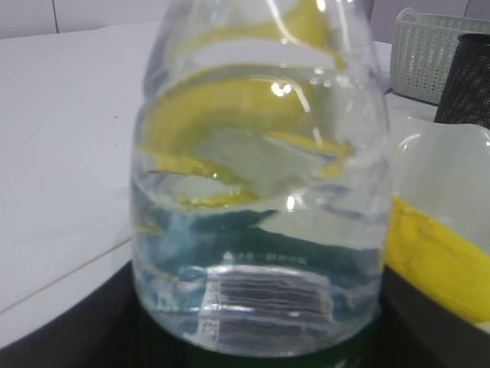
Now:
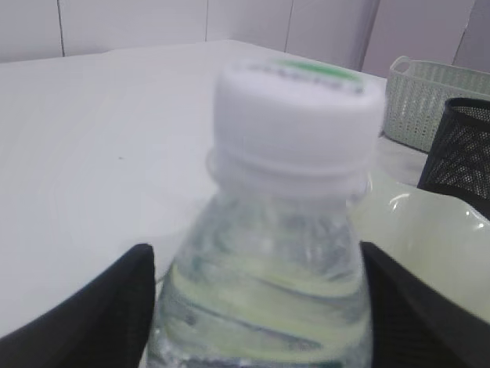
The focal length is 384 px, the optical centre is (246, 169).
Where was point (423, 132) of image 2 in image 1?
[433, 87]
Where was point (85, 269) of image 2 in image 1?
[78, 215]
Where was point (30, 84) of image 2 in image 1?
[23, 56]
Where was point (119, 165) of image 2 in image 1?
[114, 123]
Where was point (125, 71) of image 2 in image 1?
[121, 44]
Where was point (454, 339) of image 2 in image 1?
on the gripper
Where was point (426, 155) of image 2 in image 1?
[436, 107]
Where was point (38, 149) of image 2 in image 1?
[30, 111]
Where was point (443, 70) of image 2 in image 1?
[452, 21]
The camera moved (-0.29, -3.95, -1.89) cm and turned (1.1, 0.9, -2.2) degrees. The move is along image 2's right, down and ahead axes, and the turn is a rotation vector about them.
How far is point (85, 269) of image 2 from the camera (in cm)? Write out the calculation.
Match in image 1: (78, 215)
Lens distortion: small
Without the rotation = (78, 215) rotated by (-1.1, -0.9, 2.2) degrees = (69, 216)
Shift in y = 216 - 269 = -53 px
Pixels from centre = 216 - 169 = 47 px
Depth = (focal length * move down - pixels from centre * move ahead) / shift = (384 * (-3.95) - 47 * (-1.89)) / (-53) = (-1516.8 - (-88.83)) / (-53) = -1427.97 / (-53) = 26.9 cm
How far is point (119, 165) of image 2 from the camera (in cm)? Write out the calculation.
Match in image 1: (114, 123)
Lens distortion: small
Without the rotation = (114, 123) rotated by (-1.1, -0.9, 2.2) degrees = (109, 125)
Shift in y = 125 - 165 = -40 px
Pixels from centre = 125 - 169 = -44 px
Depth = (focal length * move down - pixels from centre * move ahead) / shift = (384 * (-3.95) - (-44) * (-1.89)) / (-40) = (-1516.8 - 83.16) / (-40) = -1599.96 / (-40) = 40.0 cm
